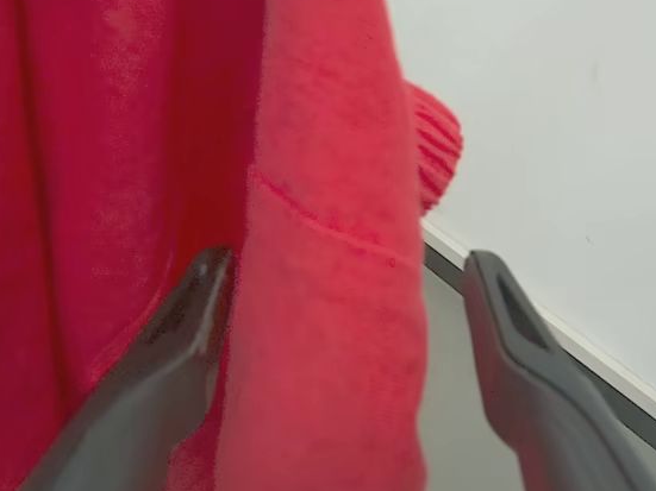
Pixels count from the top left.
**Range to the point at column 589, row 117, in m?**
0.487 metres.

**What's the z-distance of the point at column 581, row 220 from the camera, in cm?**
51.5 centimetres.

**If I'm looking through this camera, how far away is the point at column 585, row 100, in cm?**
48.6 centimetres.

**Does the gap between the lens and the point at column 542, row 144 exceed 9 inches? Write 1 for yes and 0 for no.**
1

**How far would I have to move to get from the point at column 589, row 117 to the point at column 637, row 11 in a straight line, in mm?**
91 millimetres.

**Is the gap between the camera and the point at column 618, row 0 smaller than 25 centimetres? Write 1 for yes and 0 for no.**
0

